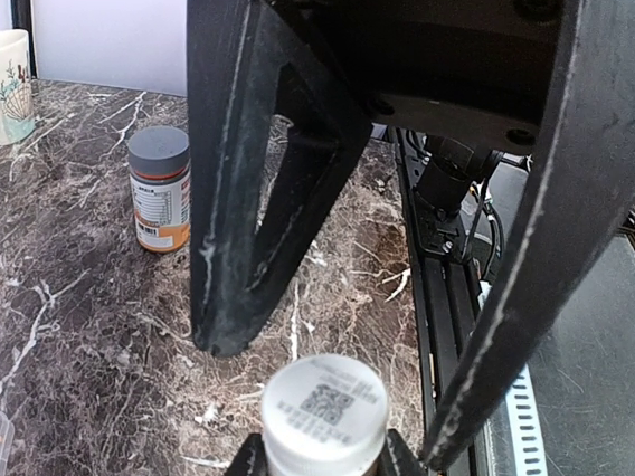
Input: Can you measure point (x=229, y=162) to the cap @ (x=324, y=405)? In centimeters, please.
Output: 4.9 centimeters
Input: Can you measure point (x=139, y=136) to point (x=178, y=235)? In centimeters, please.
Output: 9.7 centimeters
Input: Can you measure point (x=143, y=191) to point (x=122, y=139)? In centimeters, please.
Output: 22.1 centimeters
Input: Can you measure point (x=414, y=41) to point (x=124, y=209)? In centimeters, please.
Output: 36.6 centimeters
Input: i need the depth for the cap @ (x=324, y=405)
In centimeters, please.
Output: 7.0 centimeters
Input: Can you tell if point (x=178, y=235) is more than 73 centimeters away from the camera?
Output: nope
